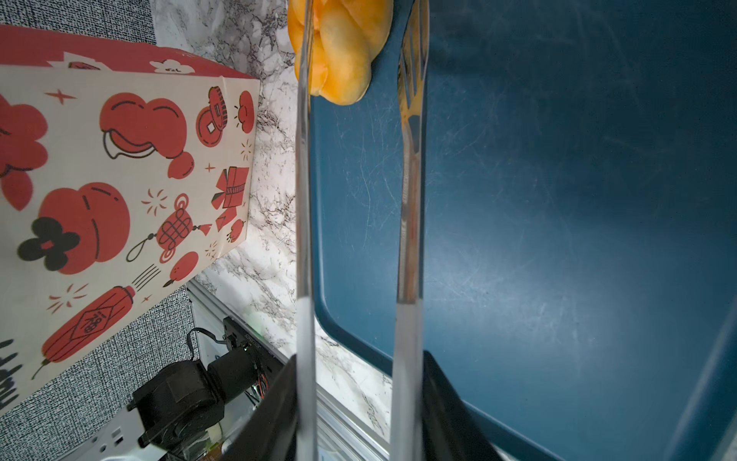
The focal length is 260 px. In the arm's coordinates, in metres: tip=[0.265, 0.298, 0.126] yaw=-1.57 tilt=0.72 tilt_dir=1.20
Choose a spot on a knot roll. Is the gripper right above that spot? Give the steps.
Knot roll: pixel (343, 48)
Spot straight below the gripper: (462, 275)
Error right in the picture ≈ -0.078 m
Error up in the picture ≈ 0.138 m
Picture right, in the arm's axes = (cos(yaw), sin(yaw)) = (cos(-1.57), sin(-1.57)) = (0.001, -1.000)
Picture up, in the arm's axes = (-sin(yaw), cos(yaw)) = (1.000, 0.001)
Move = error right × picture right + error up × picture up = -0.078 × (0.001, -1.000) + 0.138 × (1.000, 0.001) = (0.138, 0.078) m
Goal = tip + move = (0.265, 0.298) + (0.138, 0.078) = (0.403, 0.376) m
Distance to move = √(0.138² + 0.078²) = 0.159 m
Lined up (within 0.02 m)? 0.159 ≥ 0.02, so no
